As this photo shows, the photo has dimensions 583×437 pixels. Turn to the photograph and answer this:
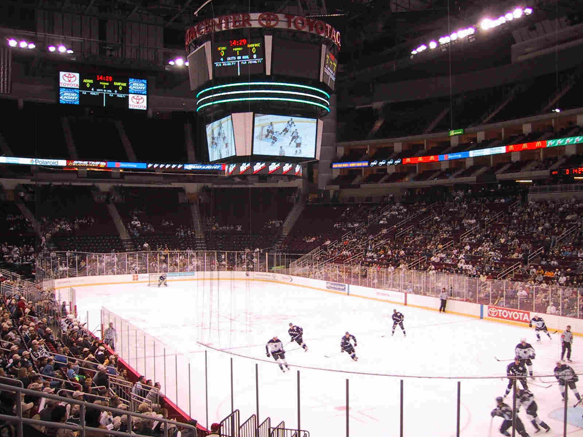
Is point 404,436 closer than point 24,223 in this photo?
Yes

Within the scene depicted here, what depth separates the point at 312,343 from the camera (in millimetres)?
18656

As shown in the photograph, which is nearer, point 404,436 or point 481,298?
point 404,436

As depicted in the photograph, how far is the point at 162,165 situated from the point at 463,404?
36.8 meters

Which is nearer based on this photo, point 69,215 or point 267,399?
point 267,399

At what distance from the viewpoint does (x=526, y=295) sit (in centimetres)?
2068

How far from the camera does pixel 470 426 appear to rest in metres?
10.1

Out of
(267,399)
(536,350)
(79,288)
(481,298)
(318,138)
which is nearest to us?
(267,399)

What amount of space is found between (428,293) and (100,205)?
93.7ft

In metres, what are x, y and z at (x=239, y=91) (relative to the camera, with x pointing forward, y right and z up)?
(24.31, -2.32, 5.70)

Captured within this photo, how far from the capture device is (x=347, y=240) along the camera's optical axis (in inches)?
1459

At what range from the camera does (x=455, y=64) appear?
138 feet

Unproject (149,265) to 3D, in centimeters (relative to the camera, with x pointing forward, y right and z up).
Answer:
(3528, -926, -305)

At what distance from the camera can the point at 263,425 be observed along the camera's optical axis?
955 centimetres

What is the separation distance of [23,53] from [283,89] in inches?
761

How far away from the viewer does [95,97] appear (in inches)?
1210

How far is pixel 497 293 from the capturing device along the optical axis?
22013 millimetres

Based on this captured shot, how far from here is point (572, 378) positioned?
9483mm

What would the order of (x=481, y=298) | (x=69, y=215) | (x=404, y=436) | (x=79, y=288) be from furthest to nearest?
(x=69, y=215) > (x=79, y=288) > (x=481, y=298) > (x=404, y=436)

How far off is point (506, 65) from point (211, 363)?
35062 millimetres

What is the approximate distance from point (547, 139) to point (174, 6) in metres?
24.3

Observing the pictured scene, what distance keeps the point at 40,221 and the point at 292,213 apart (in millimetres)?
19491

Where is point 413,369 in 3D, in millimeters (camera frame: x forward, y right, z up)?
(15108, 3398, -4206)
